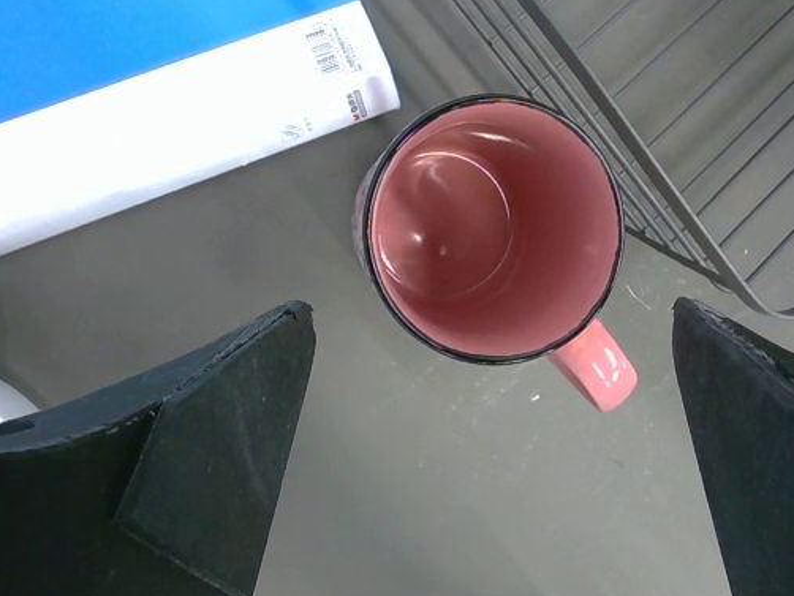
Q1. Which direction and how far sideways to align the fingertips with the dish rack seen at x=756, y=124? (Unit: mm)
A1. right 152 mm

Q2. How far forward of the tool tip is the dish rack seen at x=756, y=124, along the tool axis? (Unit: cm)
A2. 19.6 cm

